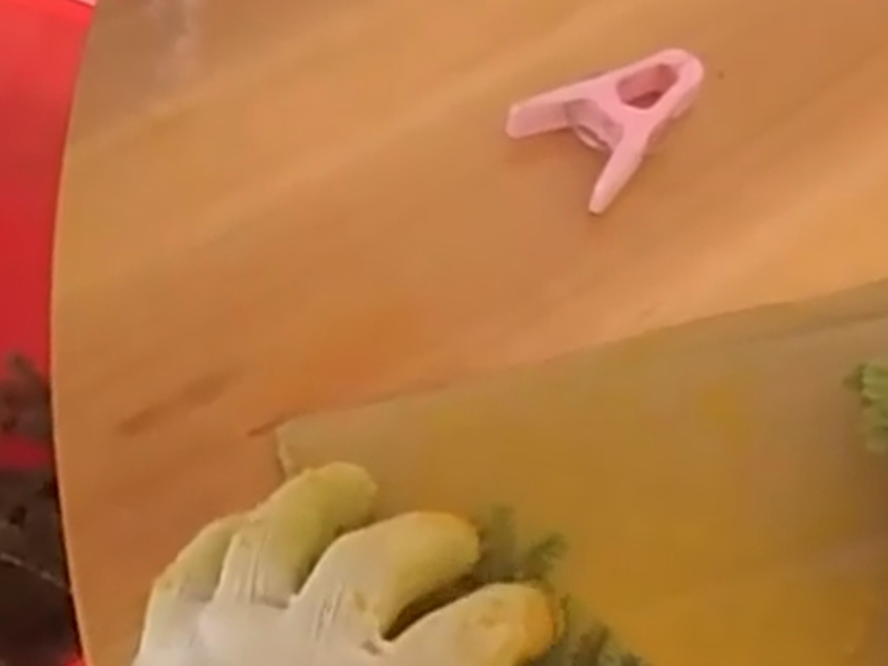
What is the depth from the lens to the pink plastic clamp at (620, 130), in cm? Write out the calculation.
Opposite edges: (703, 76), (590, 197)
Actual size across the view ≈ 5.7 cm
Apparent size = √((703 - 590)² + (197 - 76)²) = 166 px
Focal length ≈ 1280 px
Distance from the camera = focal length × actual size / apparent size = 1280 × 5.7 / 166 = 44.0 cm
